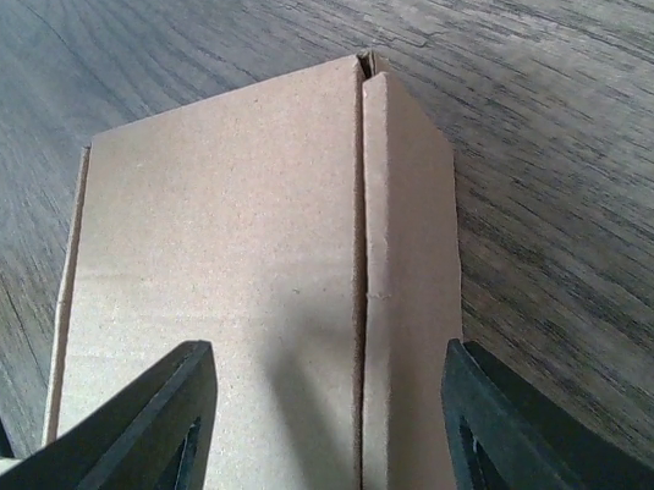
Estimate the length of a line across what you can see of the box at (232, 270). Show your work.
Actual size: about 12.4 cm
Edge pixels: (65, 270), (459, 270)
Size in the image = 459 - 65 = 394 px
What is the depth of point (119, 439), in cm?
6.0
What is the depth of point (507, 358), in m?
0.137
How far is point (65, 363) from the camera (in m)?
0.144
